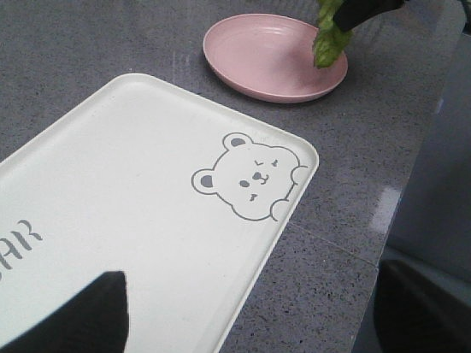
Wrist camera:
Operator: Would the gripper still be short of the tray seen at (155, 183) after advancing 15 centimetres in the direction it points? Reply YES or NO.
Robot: YES
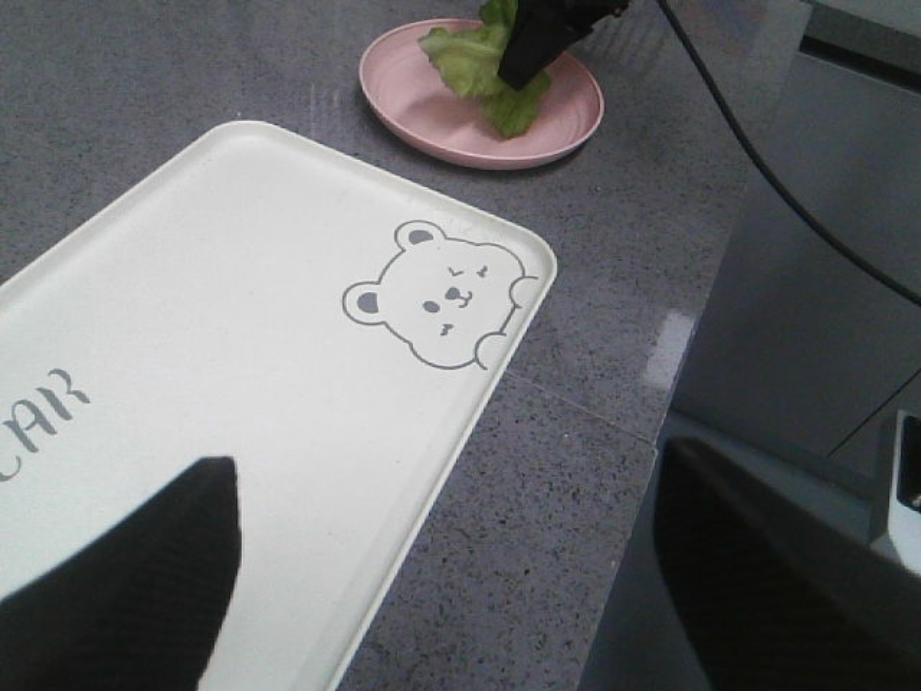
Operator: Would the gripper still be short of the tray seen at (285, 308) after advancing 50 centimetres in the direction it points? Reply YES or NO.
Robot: NO
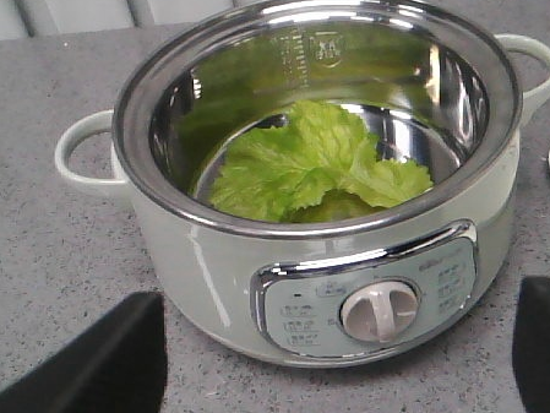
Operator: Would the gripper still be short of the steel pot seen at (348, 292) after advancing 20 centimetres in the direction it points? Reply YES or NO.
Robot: NO
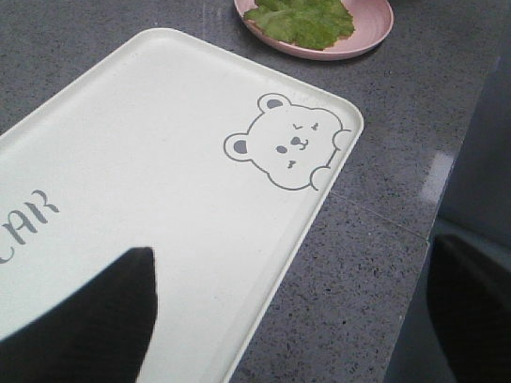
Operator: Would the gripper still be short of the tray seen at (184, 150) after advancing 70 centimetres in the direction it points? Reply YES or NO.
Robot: NO
